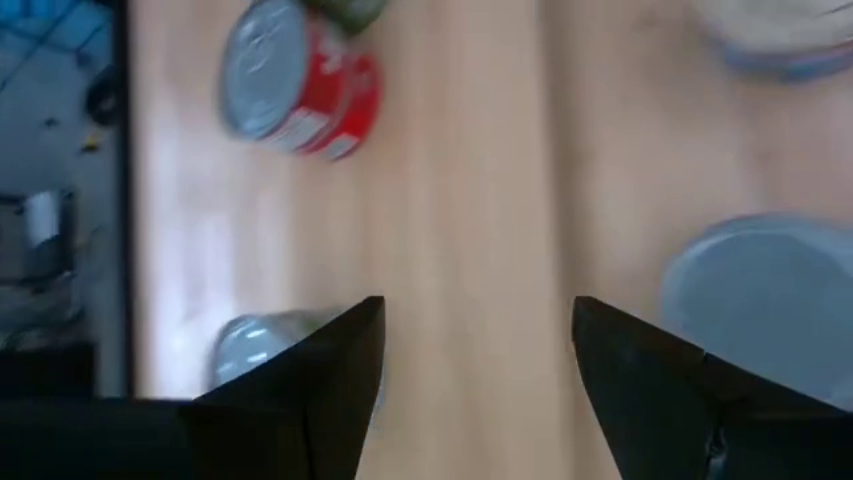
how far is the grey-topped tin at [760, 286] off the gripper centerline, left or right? Right by 12.4 centimetres.
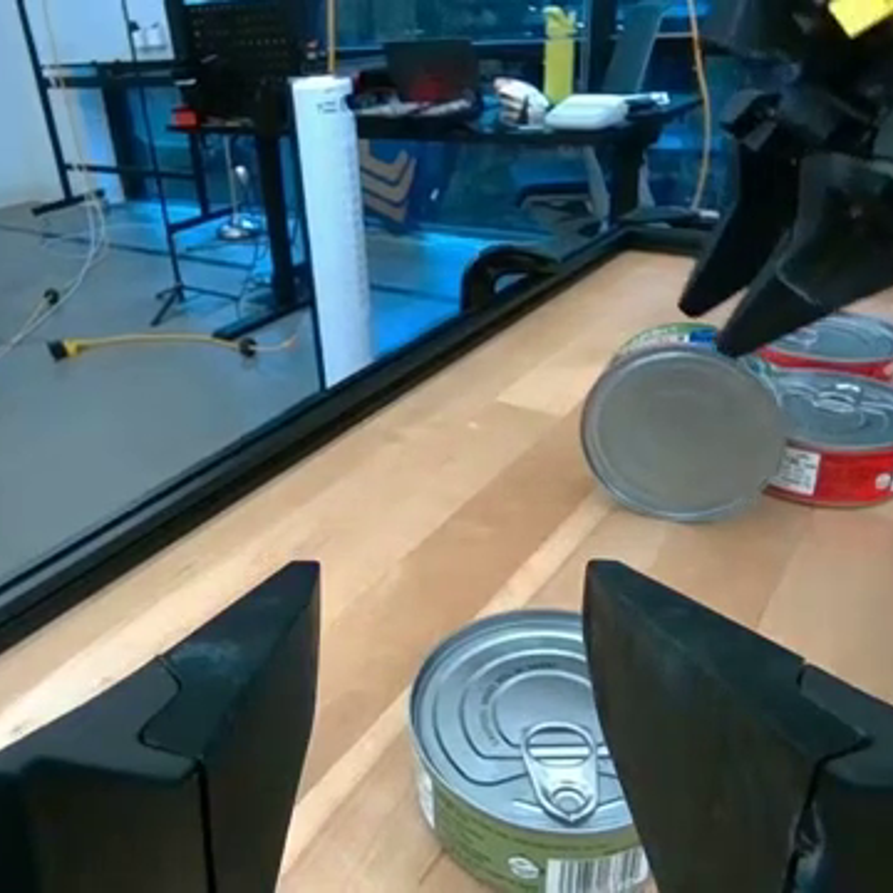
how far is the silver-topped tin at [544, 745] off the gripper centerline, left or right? Right by 3.4 centimetres.
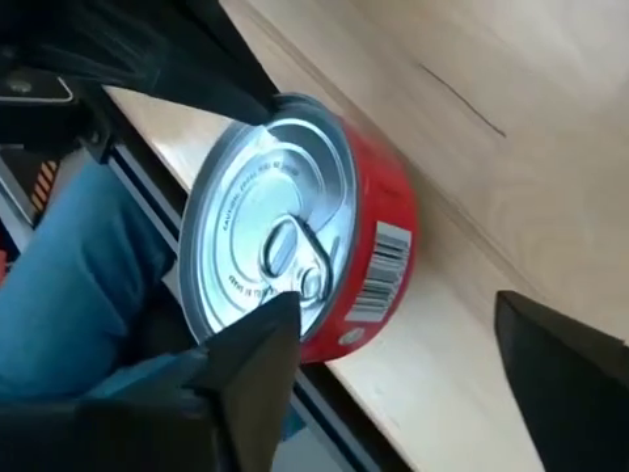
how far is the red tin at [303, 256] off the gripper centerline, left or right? Left by 3.0 centimetres.
